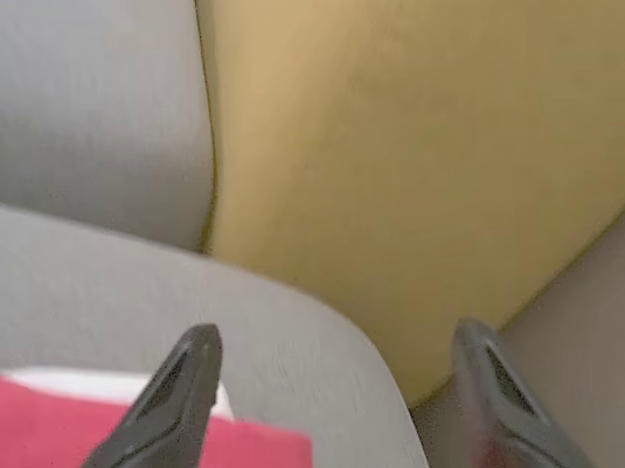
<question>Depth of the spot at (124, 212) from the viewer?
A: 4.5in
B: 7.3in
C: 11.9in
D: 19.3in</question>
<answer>D: 19.3in</answer>
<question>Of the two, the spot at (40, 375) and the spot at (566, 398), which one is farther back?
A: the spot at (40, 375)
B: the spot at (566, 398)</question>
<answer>B: the spot at (566, 398)</answer>
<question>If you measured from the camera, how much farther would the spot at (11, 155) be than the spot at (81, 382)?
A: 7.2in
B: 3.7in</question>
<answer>A: 7.2in</answer>
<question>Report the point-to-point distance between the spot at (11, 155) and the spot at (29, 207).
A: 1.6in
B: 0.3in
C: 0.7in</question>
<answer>A: 1.6in</answer>
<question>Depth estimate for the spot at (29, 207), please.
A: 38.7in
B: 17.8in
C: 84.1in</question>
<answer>B: 17.8in</answer>
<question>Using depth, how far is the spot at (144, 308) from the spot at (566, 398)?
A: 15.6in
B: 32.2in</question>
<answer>A: 15.6in</answer>
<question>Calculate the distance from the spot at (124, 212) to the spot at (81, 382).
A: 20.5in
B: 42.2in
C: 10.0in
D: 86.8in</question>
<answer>C: 10.0in</answer>
